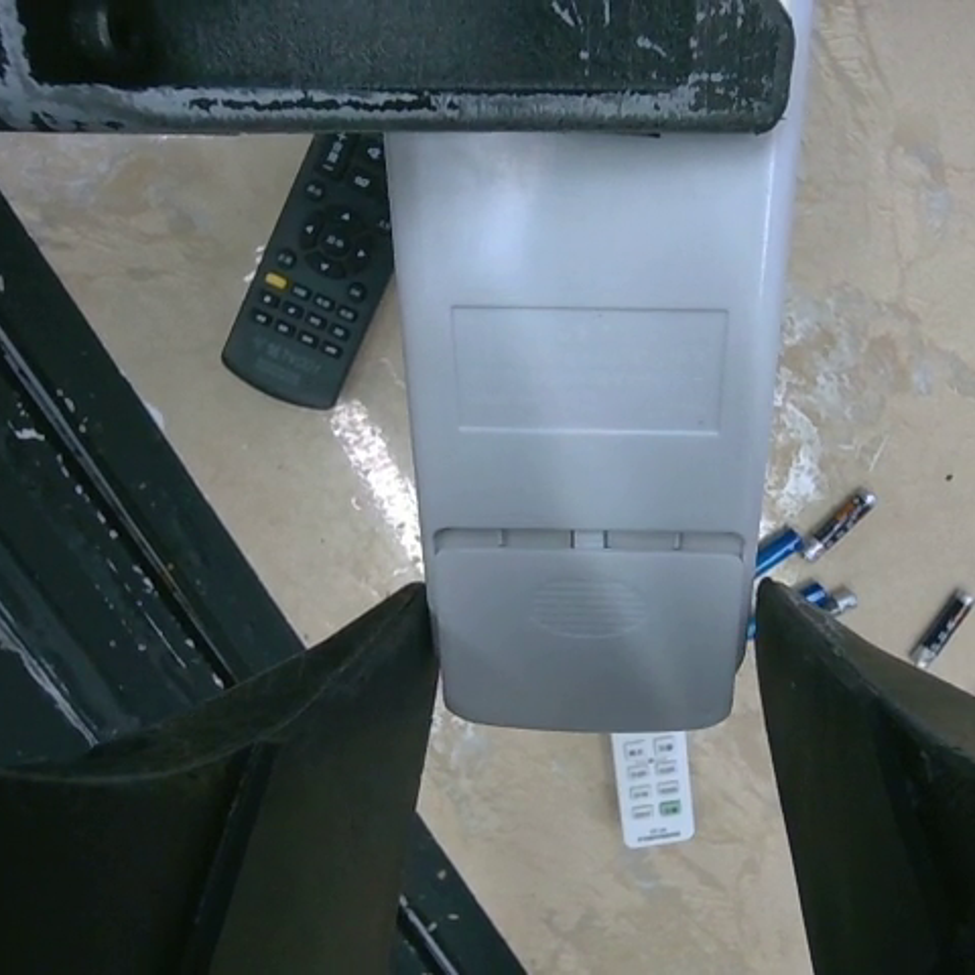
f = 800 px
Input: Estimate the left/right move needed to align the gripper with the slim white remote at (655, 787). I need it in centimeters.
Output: 2.5 cm to the right.
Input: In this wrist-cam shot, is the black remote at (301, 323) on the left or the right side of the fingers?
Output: Left.
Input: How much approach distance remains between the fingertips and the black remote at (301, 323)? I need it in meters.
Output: 0.170 m.
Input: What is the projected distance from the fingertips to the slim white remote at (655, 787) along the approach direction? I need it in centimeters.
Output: 5.5 cm.
